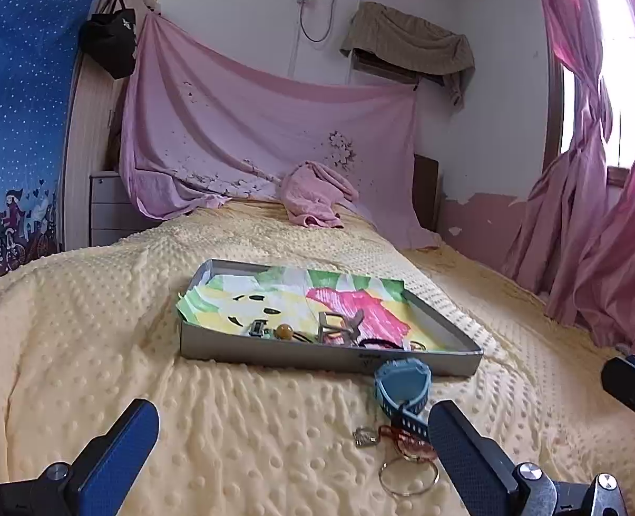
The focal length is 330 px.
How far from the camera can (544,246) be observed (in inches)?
38.64

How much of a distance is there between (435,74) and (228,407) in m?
2.102

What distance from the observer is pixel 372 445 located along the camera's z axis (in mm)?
217

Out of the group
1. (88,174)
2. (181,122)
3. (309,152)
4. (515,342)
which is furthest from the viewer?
(309,152)

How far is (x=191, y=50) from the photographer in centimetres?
149.4

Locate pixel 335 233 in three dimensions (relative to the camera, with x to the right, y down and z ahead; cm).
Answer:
(6.3, -8.8, 114.7)

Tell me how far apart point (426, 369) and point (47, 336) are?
1.207 ft

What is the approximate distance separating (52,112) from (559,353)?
5.590 feet

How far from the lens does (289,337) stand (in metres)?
0.322

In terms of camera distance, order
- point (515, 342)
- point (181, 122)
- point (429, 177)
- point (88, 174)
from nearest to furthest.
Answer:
point (515, 342) < point (88, 174) < point (181, 122) < point (429, 177)

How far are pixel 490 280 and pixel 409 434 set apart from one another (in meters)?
1.111

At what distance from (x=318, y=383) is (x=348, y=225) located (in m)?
1.094

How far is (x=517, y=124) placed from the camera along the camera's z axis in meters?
1.270

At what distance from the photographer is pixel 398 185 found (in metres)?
1.857

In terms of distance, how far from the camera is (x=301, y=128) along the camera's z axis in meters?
1.731

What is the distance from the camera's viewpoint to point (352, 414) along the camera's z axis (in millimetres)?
248

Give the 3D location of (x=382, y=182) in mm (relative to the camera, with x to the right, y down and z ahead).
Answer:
(378, -446, 1841)

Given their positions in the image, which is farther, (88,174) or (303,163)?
(303,163)

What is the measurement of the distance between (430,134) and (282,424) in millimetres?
2067

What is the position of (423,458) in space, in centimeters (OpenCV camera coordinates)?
(8.4, 14.8, 20.3)

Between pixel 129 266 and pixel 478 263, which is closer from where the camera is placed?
pixel 129 266

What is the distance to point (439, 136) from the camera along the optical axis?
191.1cm

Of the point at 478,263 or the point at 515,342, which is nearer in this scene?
the point at 515,342
